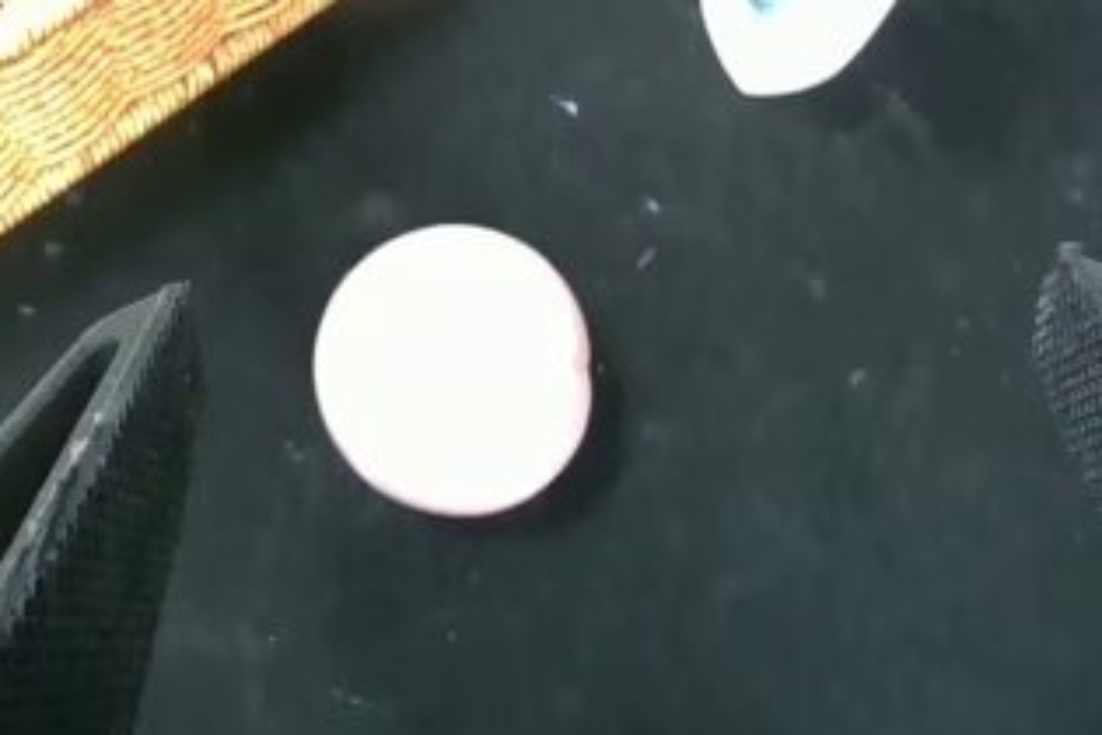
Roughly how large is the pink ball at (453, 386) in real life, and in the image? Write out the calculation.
True span ≈ 6.7 cm
Endpoints: (453, 225), (453, 516)
Span in pixels = 516 - 225 = 291 px
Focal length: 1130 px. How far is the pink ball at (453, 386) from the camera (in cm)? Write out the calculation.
Distance from the camera = focal length · true span / span in pixels = 1130 · 6.7 / 291 = 26.0 cm
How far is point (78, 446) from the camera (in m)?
0.093
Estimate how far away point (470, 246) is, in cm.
26.4
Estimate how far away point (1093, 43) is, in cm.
34.6
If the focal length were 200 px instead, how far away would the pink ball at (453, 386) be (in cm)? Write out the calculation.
Distance from the camera = focal length · true span / span in pixels = 200 · 6.7 / 291 = 4.6 cm
